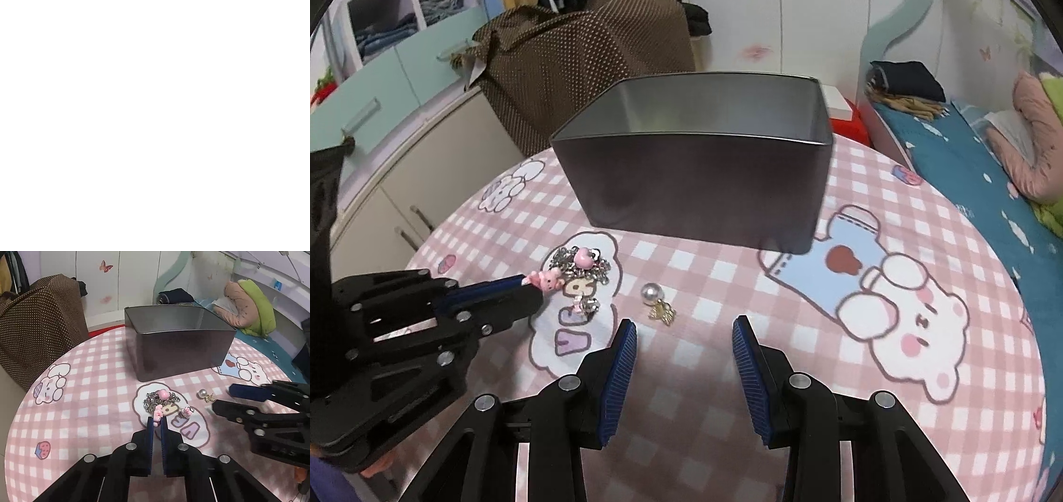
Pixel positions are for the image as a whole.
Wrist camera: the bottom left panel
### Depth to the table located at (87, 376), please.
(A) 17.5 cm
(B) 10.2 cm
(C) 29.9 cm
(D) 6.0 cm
A

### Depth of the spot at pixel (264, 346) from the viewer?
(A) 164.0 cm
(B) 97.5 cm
B

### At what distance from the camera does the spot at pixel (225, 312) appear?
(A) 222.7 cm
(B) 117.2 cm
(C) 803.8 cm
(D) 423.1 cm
B

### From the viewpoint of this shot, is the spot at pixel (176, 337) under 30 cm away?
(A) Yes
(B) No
A

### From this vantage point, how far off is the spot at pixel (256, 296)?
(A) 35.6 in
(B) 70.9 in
A

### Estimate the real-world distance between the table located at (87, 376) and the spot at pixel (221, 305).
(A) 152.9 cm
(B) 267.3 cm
A

